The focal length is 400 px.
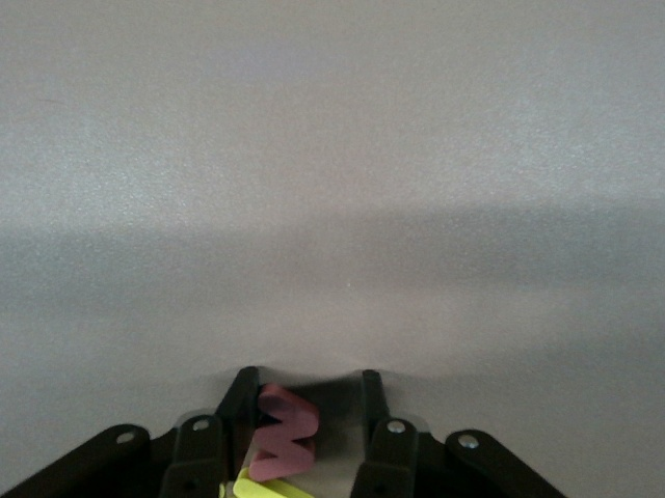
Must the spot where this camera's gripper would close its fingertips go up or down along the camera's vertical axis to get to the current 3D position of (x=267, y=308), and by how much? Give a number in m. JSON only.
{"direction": "up", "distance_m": 0.041}

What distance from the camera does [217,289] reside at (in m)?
0.151

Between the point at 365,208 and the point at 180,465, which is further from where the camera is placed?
the point at 365,208

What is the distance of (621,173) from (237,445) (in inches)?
6.55

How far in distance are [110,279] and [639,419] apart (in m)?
0.211

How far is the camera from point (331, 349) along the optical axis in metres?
0.153

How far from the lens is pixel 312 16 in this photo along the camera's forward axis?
0.142 metres

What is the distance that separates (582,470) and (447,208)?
0.117m

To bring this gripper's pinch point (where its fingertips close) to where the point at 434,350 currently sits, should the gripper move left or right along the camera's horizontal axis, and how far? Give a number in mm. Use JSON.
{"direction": "right", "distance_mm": 48}

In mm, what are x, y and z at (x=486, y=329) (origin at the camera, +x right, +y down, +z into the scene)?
(57, 29, 153)

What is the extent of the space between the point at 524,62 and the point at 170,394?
0.594 ft

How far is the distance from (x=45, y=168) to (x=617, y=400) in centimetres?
23.5

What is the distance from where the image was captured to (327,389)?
15.5 cm

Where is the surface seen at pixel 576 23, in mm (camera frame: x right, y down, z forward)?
(86, -82, 143)

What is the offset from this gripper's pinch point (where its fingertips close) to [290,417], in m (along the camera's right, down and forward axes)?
(-0.006, -0.002, -0.018)

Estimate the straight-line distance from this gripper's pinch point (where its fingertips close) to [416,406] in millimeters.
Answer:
42

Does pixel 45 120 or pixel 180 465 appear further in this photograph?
pixel 45 120

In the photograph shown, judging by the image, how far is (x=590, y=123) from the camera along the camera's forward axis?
0.478 ft

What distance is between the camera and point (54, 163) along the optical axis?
147mm

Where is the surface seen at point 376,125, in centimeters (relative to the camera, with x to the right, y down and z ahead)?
(1.5, -4.7, 14.6)

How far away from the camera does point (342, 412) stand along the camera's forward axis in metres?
0.156

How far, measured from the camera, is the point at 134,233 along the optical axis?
150mm

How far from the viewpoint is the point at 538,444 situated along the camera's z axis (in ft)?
0.514

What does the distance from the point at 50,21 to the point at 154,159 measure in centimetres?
6.0
